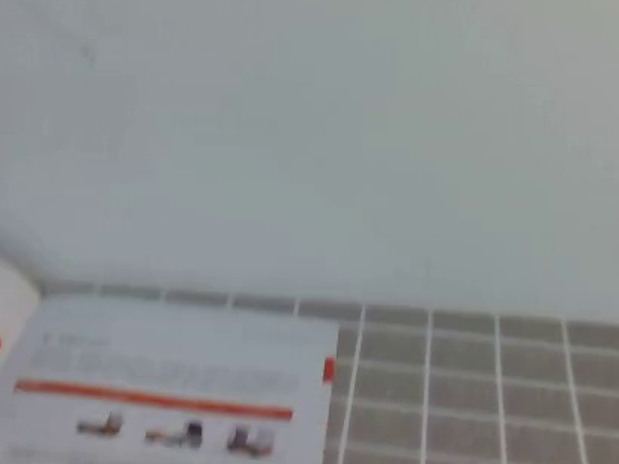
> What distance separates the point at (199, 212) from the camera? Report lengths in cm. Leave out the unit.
64.3
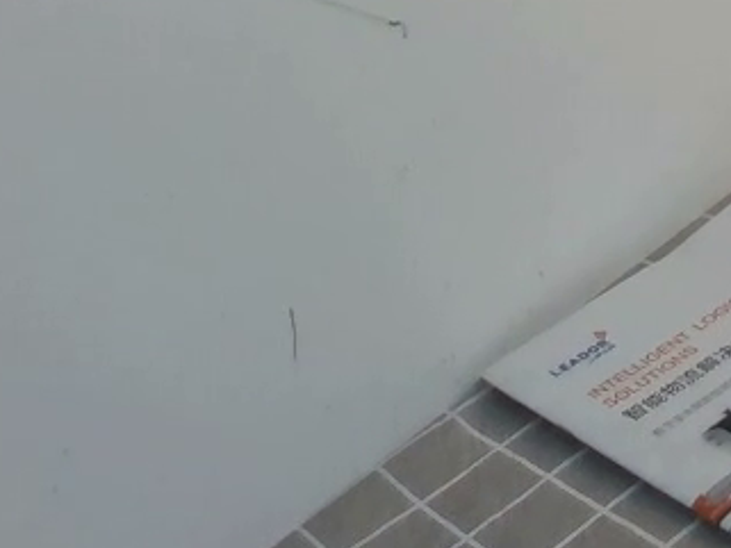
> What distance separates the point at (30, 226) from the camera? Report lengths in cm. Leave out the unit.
54.4
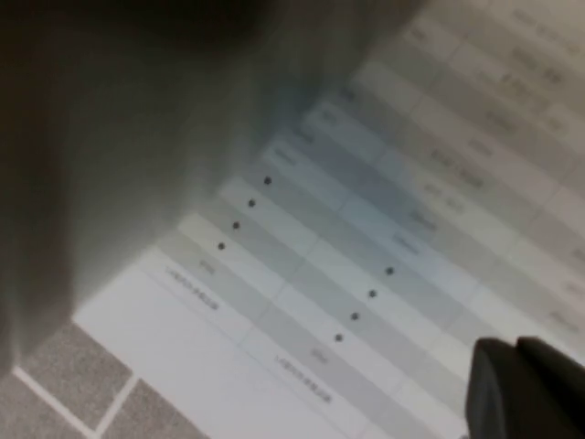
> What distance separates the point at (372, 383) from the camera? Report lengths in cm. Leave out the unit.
17.1
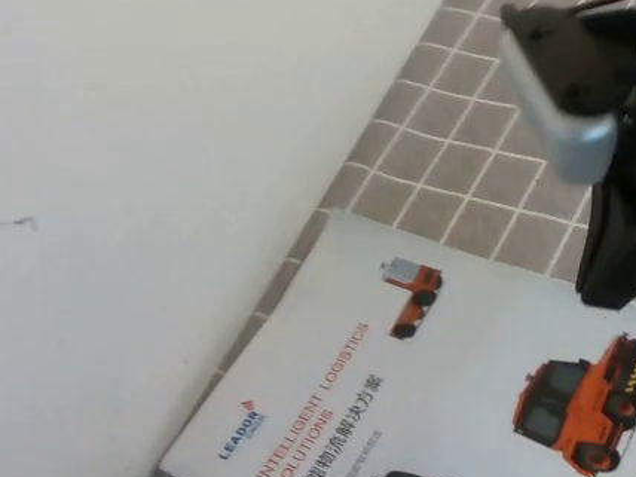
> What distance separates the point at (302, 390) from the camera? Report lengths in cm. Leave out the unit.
58.3
